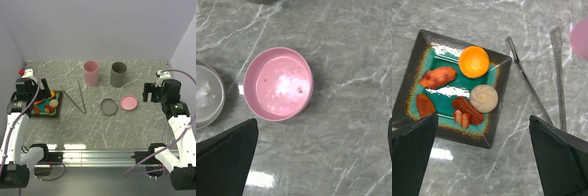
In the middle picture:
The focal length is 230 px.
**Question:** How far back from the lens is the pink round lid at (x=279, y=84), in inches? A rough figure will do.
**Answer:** Roughly 15 in.

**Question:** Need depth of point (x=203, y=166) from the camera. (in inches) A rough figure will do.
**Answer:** Roughly 4 in.

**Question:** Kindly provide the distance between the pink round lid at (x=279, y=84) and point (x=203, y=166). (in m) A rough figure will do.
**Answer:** Roughly 0.28 m.

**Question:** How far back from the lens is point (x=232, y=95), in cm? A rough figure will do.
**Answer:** Roughly 39 cm.

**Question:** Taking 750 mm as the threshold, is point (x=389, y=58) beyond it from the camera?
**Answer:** No.

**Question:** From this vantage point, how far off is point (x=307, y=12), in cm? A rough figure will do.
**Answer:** Roughly 39 cm.

